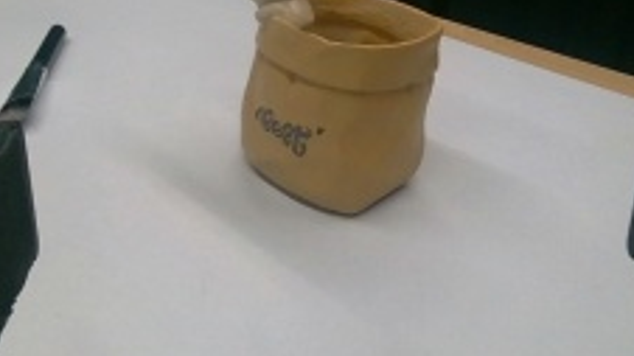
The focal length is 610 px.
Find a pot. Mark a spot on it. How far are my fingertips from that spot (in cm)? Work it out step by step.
Where the fingertips would meet: at (322, 133), depth ≈ 11.2 cm
Pot: at (340, 110), depth ≈ 23.9 cm
Ahead = object depth - fingertip depth = 23.9 - 11.2 = 12.7 cm
Right of the fingertips ≈ 1.7 cm
Down from the fingertips ≈ -0.1 cm
Straight-line distance = √(ahead² + right² + down²) = √(12.7² + 1.7² + (-0.1)²) = 12.8 cm
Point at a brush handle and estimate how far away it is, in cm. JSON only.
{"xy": [29, 77], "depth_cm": 34.7}
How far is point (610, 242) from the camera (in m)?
0.25
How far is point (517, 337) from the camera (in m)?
0.20
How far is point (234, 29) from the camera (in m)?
0.47
